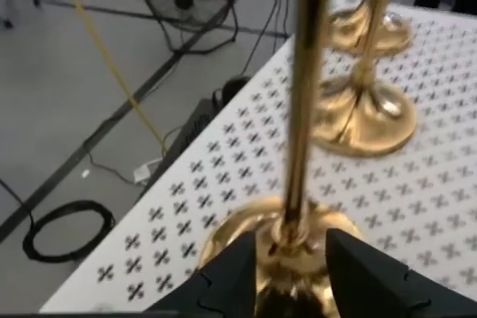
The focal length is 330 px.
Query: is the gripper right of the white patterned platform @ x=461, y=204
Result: no
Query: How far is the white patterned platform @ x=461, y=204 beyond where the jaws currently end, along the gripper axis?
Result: Projected onto the approach axis, the distance from the fingertips to the white patterned platform @ x=461, y=204 comes to 3.1 centimeters.
